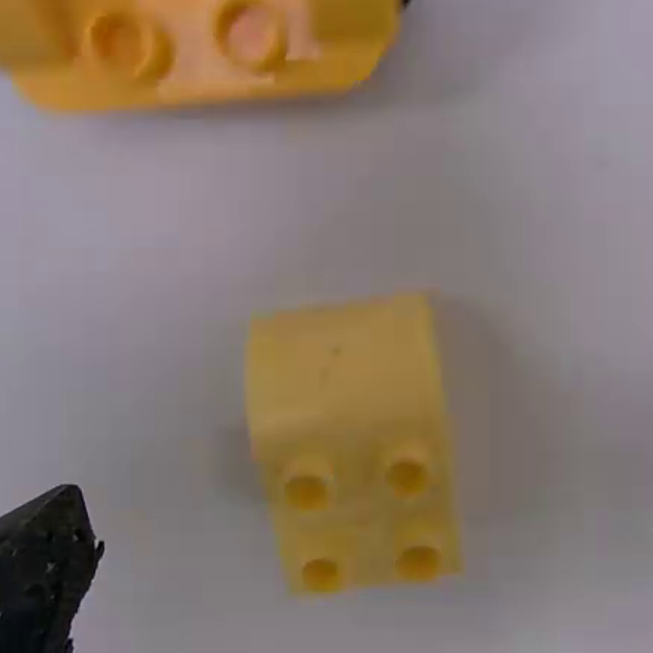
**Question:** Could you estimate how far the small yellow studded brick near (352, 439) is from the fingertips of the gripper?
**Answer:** 15 millimeters

